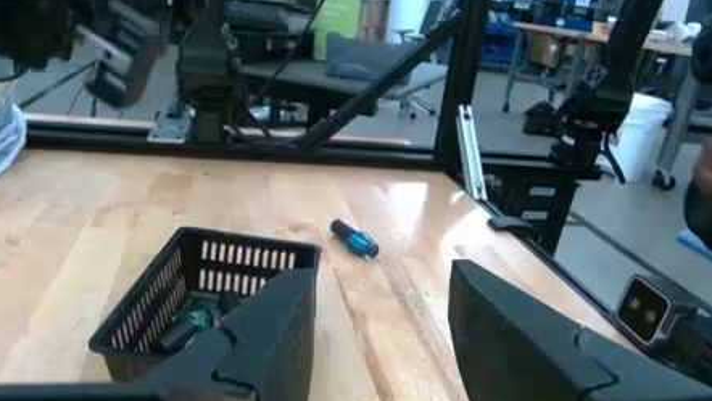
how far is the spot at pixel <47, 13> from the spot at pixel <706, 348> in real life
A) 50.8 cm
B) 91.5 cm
A) 50.8 cm

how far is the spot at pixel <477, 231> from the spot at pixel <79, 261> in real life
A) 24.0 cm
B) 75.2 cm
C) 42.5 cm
C) 42.5 cm

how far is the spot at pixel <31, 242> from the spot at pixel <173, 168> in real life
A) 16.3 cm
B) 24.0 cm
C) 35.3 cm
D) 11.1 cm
B) 24.0 cm

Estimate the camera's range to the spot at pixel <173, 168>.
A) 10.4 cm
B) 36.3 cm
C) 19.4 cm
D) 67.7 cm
D) 67.7 cm

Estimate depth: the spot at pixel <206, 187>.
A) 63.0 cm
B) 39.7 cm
A) 63.0 cm

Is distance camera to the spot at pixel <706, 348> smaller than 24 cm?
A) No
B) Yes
A) No

